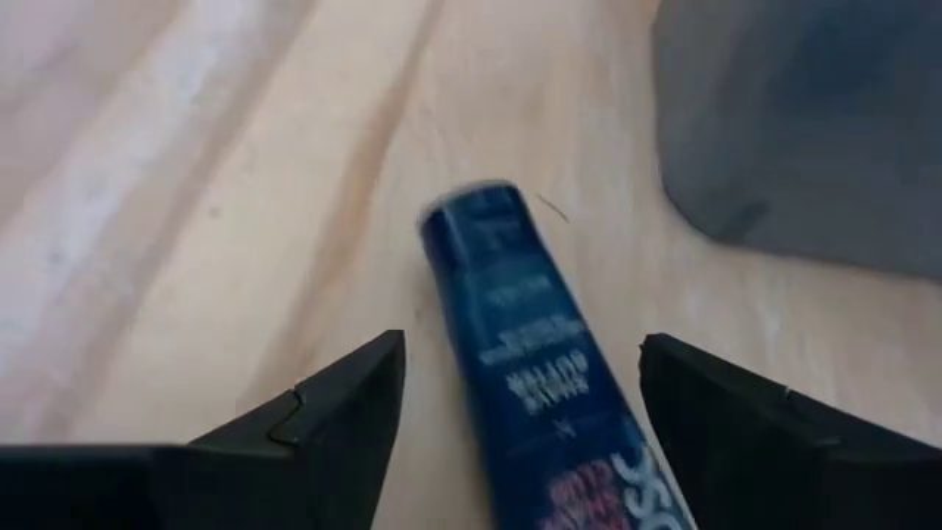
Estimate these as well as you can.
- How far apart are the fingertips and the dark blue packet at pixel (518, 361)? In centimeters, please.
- It's 0.6 centimeters.
